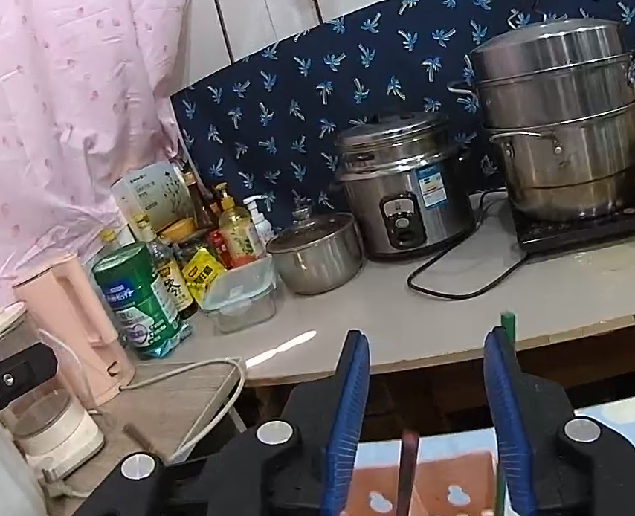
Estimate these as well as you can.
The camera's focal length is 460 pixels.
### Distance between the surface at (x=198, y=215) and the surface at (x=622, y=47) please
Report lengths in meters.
Approx. 0.994 m.

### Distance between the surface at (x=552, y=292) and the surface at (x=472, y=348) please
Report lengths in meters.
Approx. 0.156 m.

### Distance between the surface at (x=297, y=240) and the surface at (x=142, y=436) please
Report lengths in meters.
Approx. 0.463 m.

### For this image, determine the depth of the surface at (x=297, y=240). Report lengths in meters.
Approx. 0.880 m.

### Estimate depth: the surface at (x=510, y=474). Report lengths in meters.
Approx. 0.073 m.

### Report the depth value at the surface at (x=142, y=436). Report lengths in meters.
Approx. 0.579 m.

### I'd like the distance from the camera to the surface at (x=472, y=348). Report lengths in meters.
Approx. 0.553 m.

